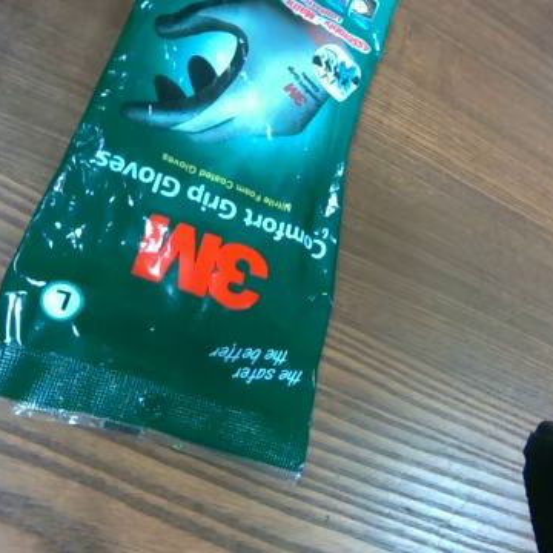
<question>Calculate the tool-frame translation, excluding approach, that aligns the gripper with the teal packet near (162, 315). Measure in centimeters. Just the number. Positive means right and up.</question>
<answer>[-4.3, -3.5]</answer>
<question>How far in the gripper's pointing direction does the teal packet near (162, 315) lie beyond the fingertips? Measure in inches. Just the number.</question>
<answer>4.4</answer>
